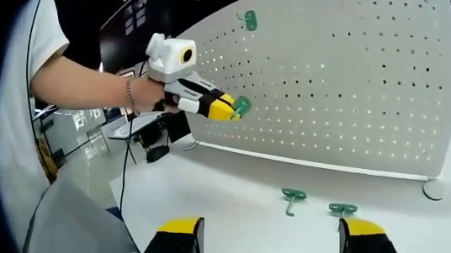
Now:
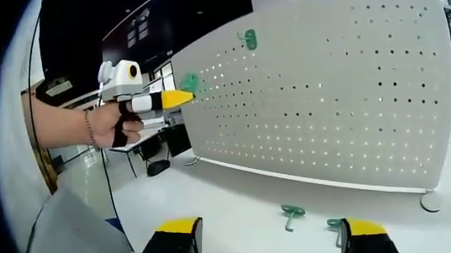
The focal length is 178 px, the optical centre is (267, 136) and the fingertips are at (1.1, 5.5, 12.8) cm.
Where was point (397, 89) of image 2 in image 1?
[401, 72]
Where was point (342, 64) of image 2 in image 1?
[344, 46]
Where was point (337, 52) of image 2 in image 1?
[340, 34]
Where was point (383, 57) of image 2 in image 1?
[387, 40]
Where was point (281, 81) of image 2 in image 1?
[282, 62]
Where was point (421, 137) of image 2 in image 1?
[424, 122]
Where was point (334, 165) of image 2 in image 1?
[336, 148]
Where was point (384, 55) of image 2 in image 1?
[387, 38]
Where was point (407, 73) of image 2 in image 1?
[411, 57]
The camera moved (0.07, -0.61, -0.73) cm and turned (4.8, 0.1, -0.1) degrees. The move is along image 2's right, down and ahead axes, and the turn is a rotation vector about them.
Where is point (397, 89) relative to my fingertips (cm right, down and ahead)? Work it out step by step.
In image 1: (401, 72)
Lens distortion: too large to triangulate
Estimated depth ~ 21.9 cm
Right of the camera ~ 20.4 cm
Down from the camera ~ -7.4 cm
From the fingertips = (right, down, depth) - fingertips = (20.4, -7.4, 21.9) - (1.1, 5.5, 12.8) = (19.3, -12.9, 9.1) cm
If I closed now, would that point be between the fingertips? no
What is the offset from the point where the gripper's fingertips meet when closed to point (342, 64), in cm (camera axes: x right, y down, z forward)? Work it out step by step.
In image 1: (344, 46)
Lens distortion: too large to triangulate
Estimated depth ~ 25.6 cm
Right of the camera ~ 12.1 cm
Down from the camera ~ -11.8 cm
From the fingertips = (right, down, depth) - fingertips = (12.1, -11.8, 25.6) - (1.1, 5.5, 12.8) = (11.0, -17.3, 12.8) cm
If I closed now, would that point be between the fingertips? no
